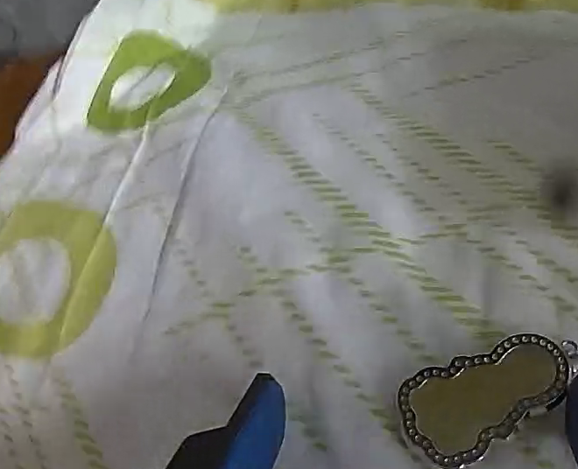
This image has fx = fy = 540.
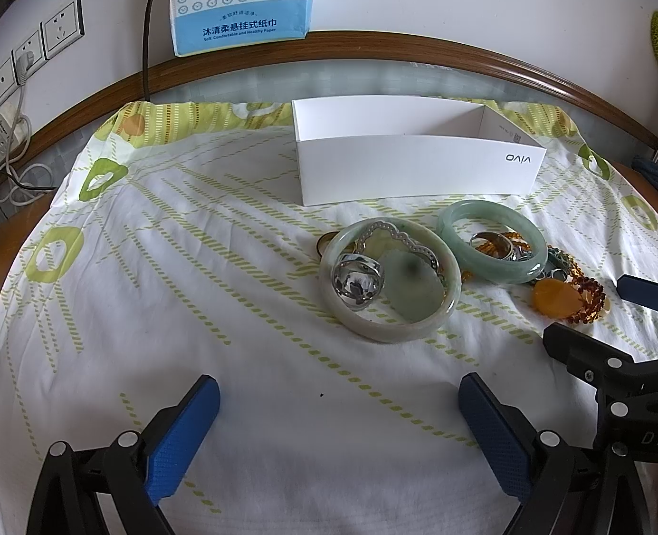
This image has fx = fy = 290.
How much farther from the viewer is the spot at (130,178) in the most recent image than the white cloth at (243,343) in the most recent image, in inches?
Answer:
Roughly 4.3 in.
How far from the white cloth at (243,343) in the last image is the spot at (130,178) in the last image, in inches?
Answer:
My estimate is 9.0 in.
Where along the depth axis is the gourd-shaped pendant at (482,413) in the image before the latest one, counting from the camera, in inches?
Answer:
4.5 in.
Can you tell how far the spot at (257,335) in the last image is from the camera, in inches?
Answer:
4.9 in.
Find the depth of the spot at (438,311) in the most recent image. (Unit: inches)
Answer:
I'd estimate 4.8 in.
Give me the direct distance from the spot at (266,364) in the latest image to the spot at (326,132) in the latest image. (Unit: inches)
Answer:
Somewhere around 8.0 in.
